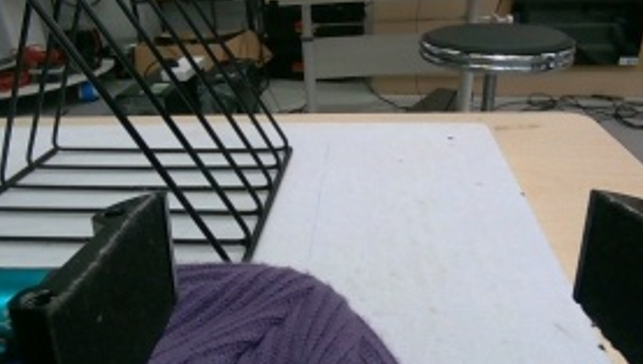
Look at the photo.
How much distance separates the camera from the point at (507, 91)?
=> 2520 millimeters
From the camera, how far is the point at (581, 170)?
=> 369 millimeters
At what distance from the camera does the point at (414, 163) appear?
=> 356 millimeters
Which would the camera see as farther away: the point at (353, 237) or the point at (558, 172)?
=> the point at (558, 172)
